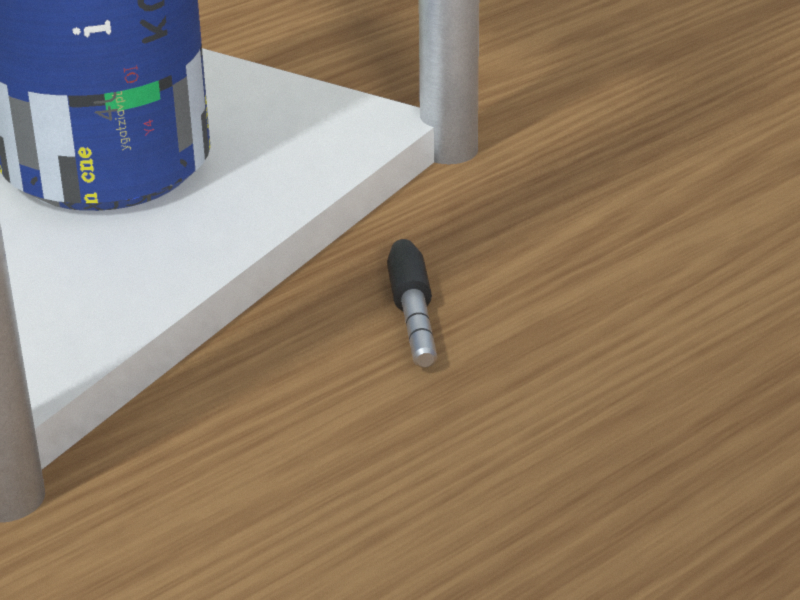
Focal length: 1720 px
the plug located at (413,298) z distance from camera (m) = 0.462
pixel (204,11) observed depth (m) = 0.645
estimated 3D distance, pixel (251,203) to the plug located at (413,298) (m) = 0.065
